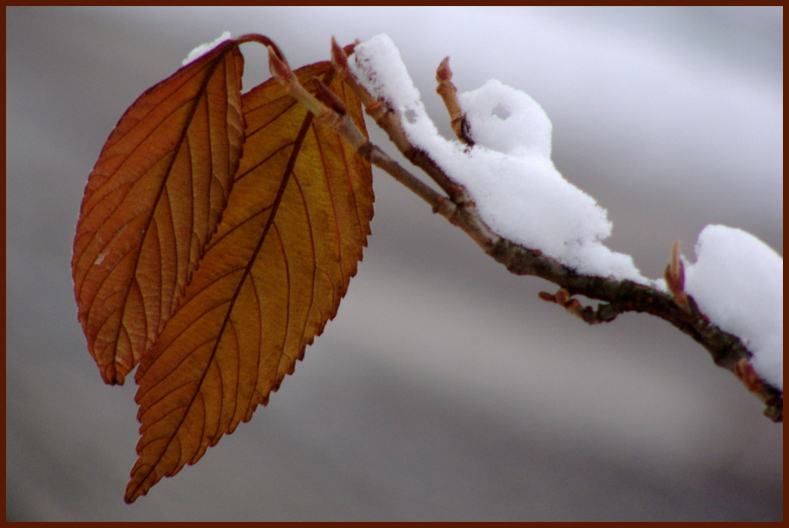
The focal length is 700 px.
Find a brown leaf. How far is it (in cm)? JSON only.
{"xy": [257, 280], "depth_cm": 11.8}
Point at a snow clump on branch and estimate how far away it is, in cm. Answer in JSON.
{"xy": [501, 164], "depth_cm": 11.6}
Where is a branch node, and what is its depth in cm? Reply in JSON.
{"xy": [451, 102], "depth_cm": 11.5}
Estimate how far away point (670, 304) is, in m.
0.099
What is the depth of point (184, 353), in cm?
11.7
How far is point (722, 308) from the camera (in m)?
0.105
